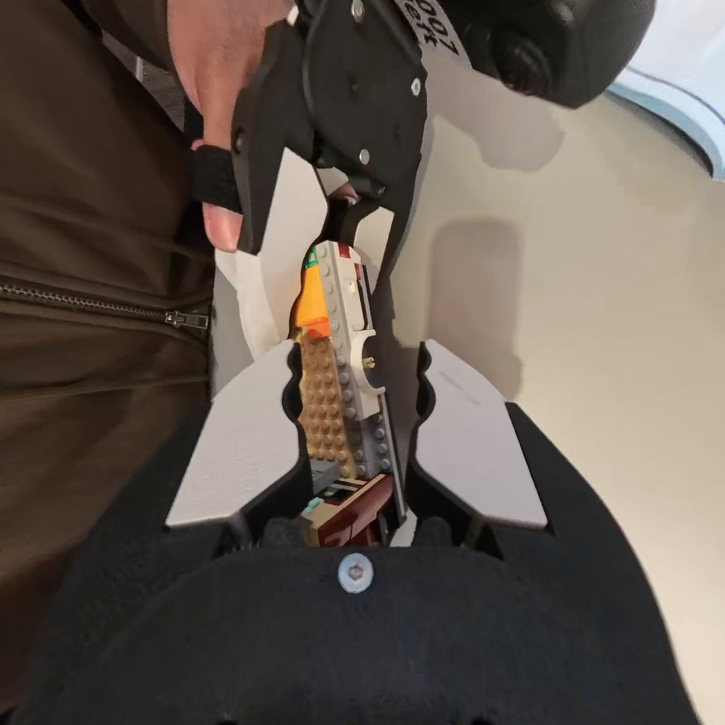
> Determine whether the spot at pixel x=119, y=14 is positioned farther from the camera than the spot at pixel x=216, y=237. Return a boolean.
True
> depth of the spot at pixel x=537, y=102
165 mm.
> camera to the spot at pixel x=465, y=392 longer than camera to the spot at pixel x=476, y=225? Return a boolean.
False
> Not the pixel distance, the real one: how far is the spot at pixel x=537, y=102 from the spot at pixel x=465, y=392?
178 mm.
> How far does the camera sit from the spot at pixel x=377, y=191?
154 mm.
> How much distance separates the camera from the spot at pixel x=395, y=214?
166 mm.
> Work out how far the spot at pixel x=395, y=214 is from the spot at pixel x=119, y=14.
192 mm.
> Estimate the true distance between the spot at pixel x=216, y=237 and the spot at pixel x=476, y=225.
141 mm.
